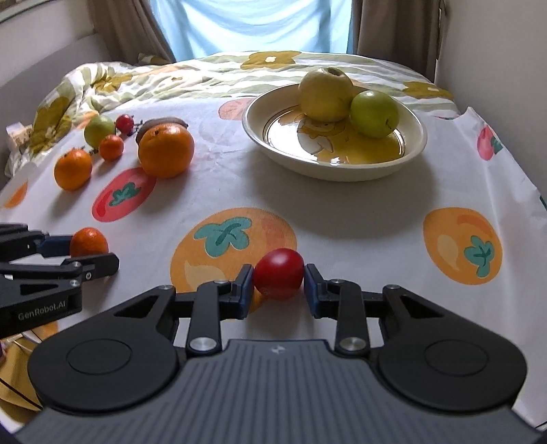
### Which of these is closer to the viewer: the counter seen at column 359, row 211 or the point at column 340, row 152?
counter seen at column 359, row 211

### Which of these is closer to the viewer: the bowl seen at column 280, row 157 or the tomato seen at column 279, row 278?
tomato

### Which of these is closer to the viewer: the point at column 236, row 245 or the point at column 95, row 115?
point at column 236, row 245

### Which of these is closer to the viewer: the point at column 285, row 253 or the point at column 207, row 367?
point at column 207, row 367

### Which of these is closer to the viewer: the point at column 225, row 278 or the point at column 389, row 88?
point at column 225, row 278

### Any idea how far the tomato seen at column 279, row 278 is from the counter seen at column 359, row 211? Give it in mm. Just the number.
107

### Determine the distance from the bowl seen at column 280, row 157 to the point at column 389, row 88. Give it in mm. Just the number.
854

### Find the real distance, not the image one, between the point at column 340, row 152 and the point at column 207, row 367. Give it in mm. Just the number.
239

